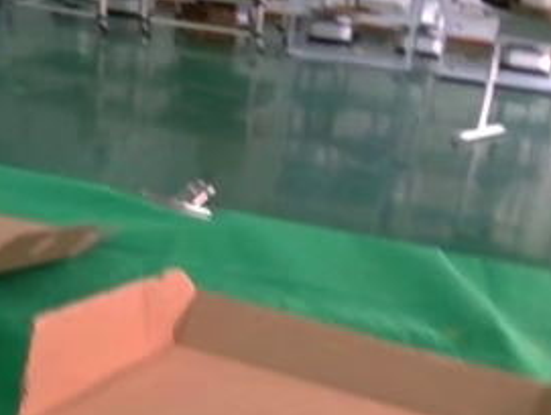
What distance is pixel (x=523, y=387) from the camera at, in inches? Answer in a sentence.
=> From where the picture was taken, pixel (x=523, y=387) is about 17.8in away.
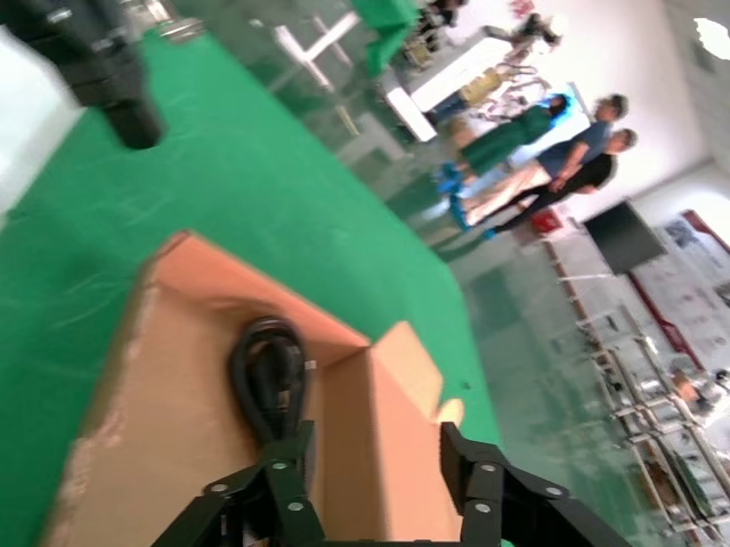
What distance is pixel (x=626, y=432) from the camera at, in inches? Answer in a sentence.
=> From where the picture was taken, pixel (x=626, y=432) is about 180.7in away.
